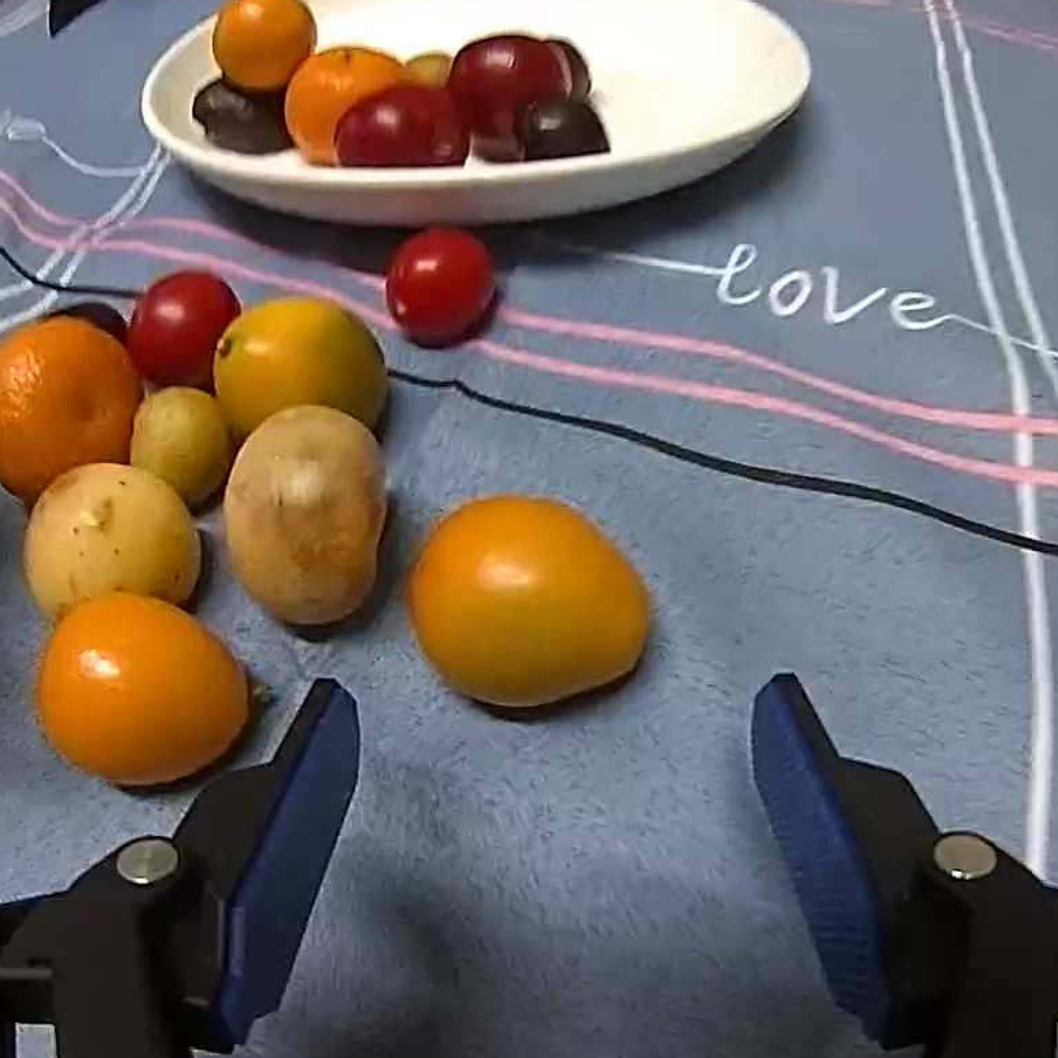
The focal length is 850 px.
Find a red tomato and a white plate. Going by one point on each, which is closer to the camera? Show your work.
Red tomato: pixel (437, 276), depth ≈ 21.1 cm
White plate: pixel (696, 71), depth ≈ 31.8 cm
Compare the depths: 21.1 < 31.8
Closer to the camera: red tomato
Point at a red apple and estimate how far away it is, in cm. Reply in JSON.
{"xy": [400, 126], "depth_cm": 22.9}
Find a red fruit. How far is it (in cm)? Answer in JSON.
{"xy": [178, 318], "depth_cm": 19.8}
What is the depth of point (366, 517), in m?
0.151
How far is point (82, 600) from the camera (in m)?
0.143
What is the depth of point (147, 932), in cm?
6.4
